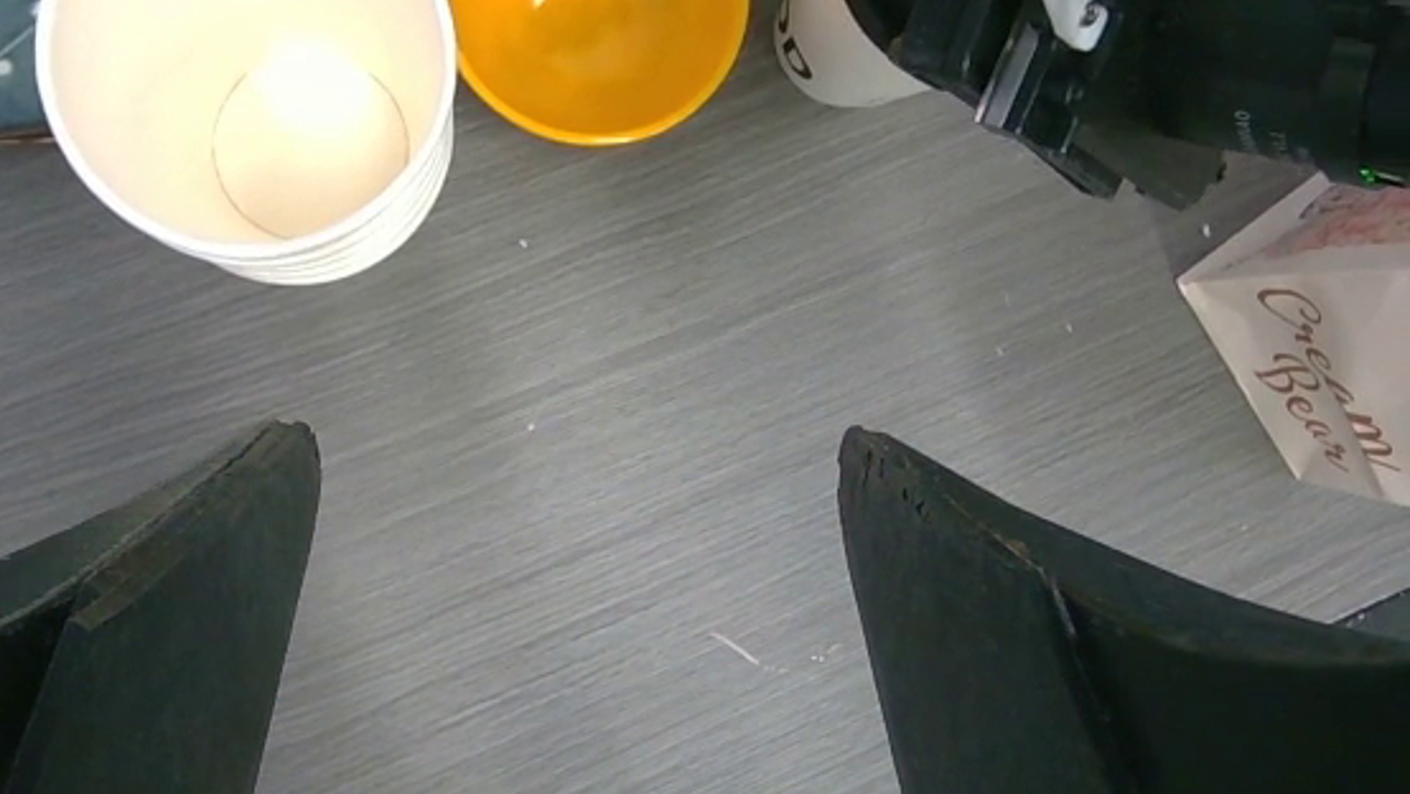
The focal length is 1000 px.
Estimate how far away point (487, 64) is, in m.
0.36
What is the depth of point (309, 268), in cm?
26.6
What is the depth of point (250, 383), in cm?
38.6
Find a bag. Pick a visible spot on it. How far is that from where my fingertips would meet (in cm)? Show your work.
Where the fingertips would meet: pixel (575, 443), depth ~ 14.9 cm
Bag: pixel (1299, 301), depth ~ 38.8 cm
Ahead = object depth - fingertip depth = 38.8 - 14.9 = 23.9 cm
Right of the fingertips ~ 27.8 cm
Down from the fingertips ~ -2.6 cm
Straight-line distance = sqrt(ahead**2 + right**2 + down**2) = sqrt(23.9**2 + 27.8**2 + (-2.6)**2) = 36.8 cm
